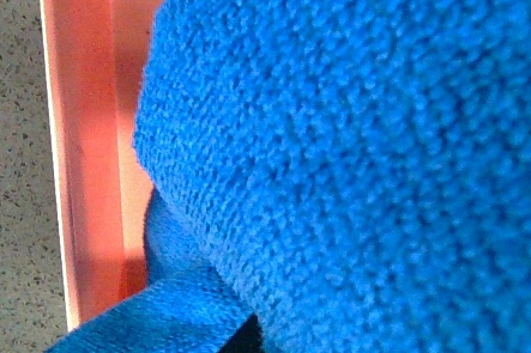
1. my fingertips and the blue towel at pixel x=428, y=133, less than 0.097 meters apart?
Yes
